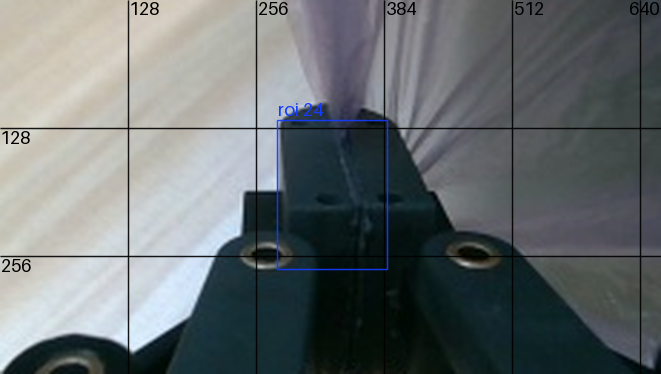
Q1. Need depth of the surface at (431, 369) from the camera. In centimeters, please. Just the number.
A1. 8.4

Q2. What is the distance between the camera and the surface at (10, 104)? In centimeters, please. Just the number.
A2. 24.4

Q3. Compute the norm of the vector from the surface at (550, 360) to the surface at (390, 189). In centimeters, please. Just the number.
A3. 3.7

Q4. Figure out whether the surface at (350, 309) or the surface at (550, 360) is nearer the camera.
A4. surface at (550, 360)

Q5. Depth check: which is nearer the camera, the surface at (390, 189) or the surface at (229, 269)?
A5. surface at (229, 269)

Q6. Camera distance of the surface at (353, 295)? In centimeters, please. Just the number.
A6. 8.9

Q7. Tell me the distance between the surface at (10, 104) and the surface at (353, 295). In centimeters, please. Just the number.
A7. 21.1

